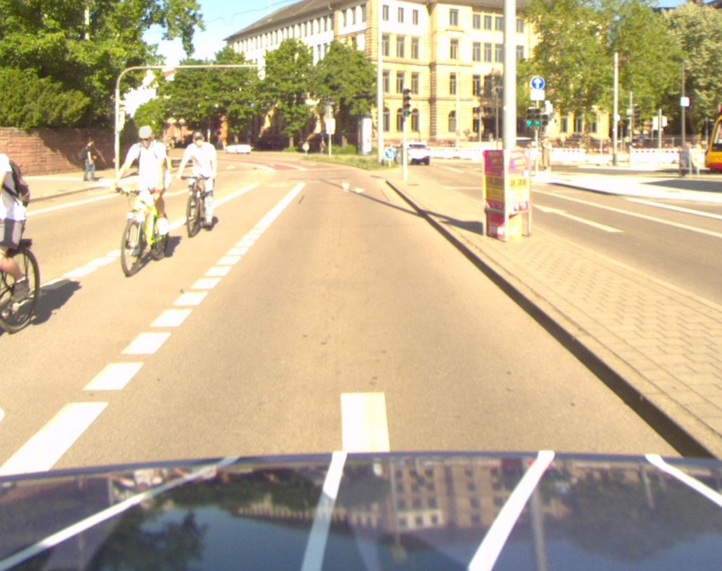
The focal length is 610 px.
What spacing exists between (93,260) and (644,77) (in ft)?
197

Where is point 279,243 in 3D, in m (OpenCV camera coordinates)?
(-1.39, -0.74, 10.50)

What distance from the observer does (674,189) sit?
67.4 feet

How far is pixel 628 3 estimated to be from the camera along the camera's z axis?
59.9 m

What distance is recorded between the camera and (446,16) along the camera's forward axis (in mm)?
72406

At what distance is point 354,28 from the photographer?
7173cm

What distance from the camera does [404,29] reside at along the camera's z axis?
235 feet

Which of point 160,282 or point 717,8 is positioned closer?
point 160,282

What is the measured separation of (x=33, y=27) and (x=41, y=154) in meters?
6.47

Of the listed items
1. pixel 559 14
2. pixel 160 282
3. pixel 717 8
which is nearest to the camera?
pixel 160 282

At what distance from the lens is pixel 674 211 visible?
1487 centimetres

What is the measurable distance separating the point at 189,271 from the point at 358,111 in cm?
6123

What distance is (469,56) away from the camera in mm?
75020

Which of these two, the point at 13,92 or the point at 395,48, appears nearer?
the point at 13,92

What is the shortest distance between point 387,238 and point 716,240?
18.5ft

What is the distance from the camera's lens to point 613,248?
9653 mm

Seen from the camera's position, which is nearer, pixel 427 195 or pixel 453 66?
pixel 427 195

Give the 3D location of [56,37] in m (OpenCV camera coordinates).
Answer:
(-13.69, -10.92, 25.32)

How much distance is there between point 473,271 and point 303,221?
5.97 m

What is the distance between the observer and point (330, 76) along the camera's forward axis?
205 ft

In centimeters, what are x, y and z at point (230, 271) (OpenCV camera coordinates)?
(-176, -21, 834)

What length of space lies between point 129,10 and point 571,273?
109 feet

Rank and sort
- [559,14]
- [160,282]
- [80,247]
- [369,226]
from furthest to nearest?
[559,14]
[369,226]
[80,247]
[160,282]
